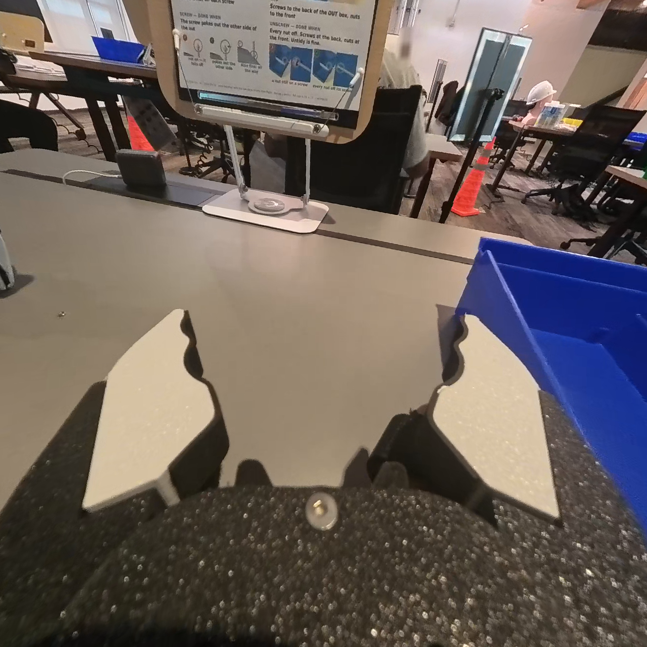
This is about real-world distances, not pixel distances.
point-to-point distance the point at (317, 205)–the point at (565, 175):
4.031m
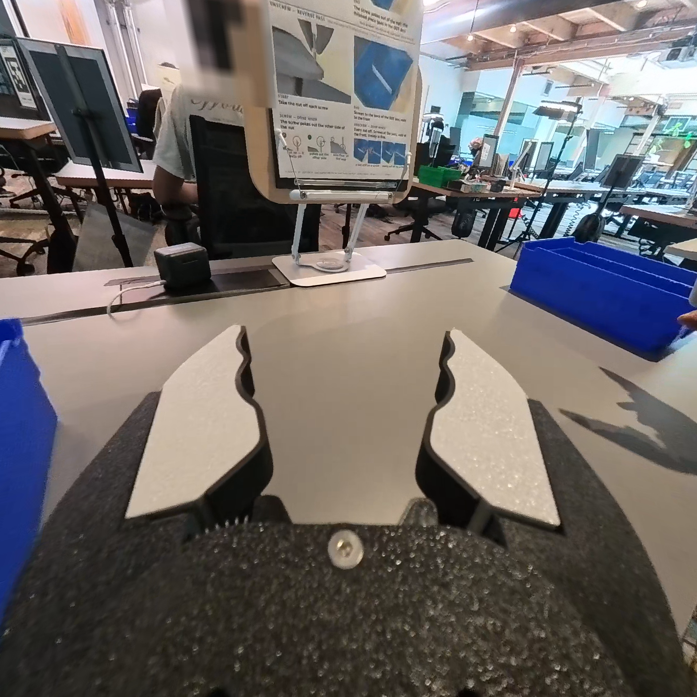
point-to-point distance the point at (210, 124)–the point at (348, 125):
0.574m
